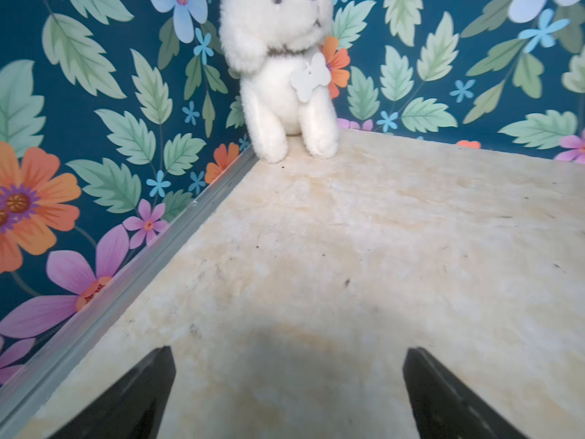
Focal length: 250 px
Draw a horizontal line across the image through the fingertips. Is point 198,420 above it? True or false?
false
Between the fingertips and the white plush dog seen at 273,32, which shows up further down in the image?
the fingertips
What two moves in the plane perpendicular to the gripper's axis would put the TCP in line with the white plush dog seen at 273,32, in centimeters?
left 2.1; up 13.9
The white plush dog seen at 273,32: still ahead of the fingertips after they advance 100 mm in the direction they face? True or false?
true
